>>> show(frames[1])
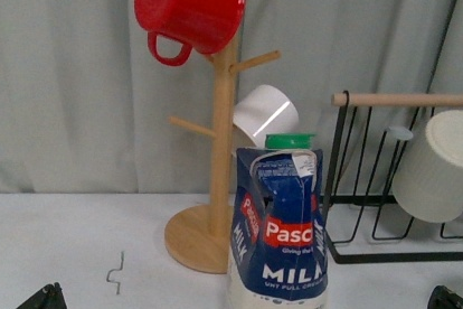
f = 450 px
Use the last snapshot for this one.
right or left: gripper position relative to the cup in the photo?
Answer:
left
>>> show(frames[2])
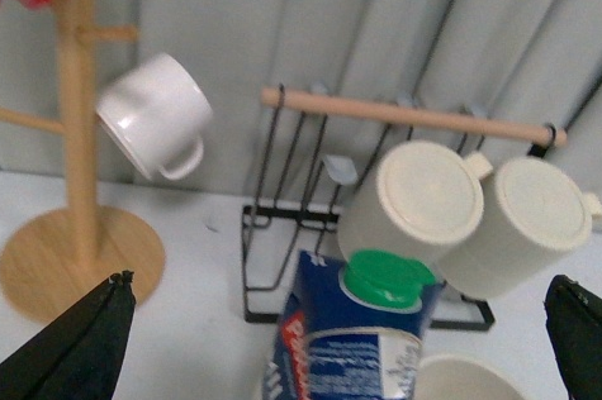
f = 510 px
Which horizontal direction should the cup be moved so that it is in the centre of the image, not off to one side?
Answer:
right
